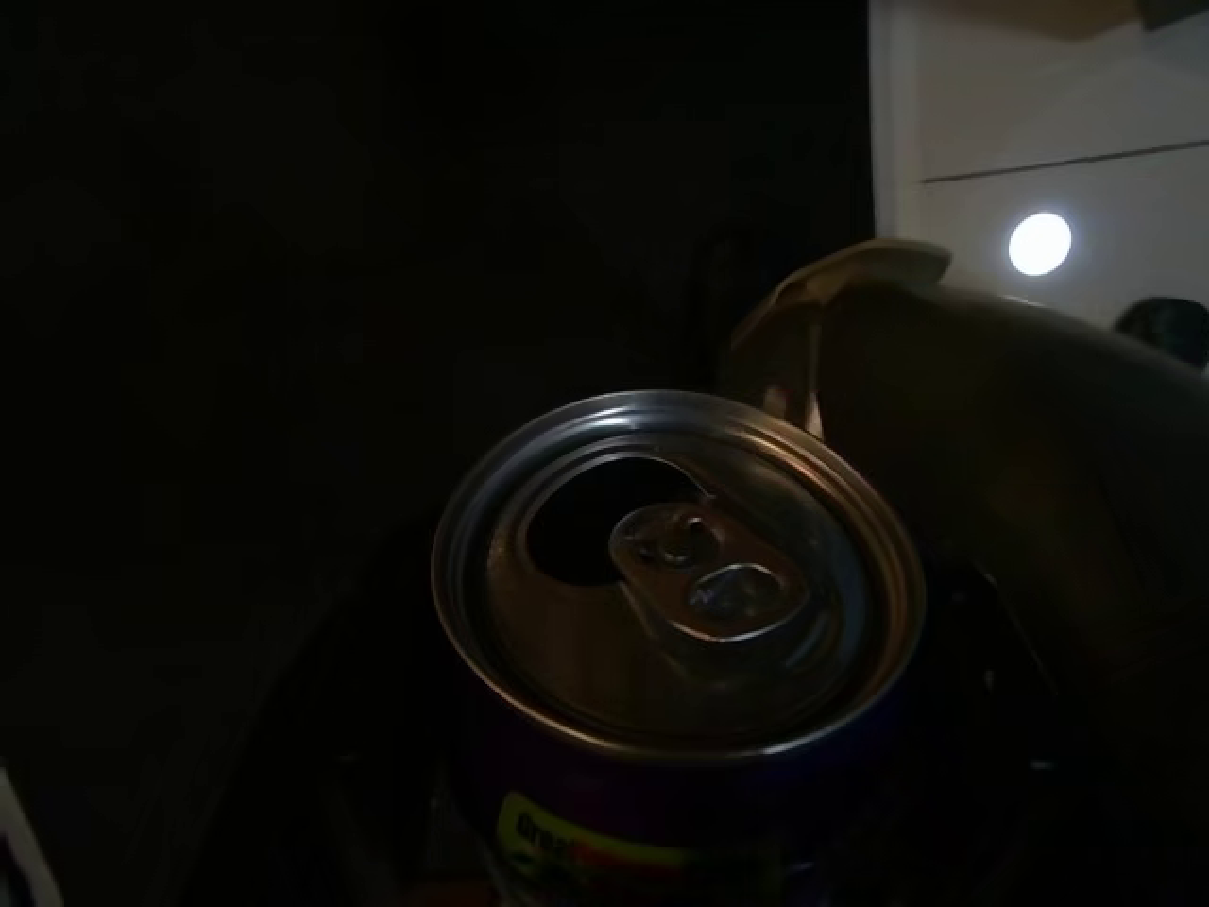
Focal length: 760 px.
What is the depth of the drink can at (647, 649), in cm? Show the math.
Real size ~ 4.3 cm
Opposite edges: (456, 649), (913, 649)
Size in pixels = 913 - 456 = 457 px
Depth = focal length * real size / size in pixels = 760 * 4.3 / 457 = 7.2 cm
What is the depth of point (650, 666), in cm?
7.1
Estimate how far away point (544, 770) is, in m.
0.066
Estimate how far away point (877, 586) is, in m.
0.077
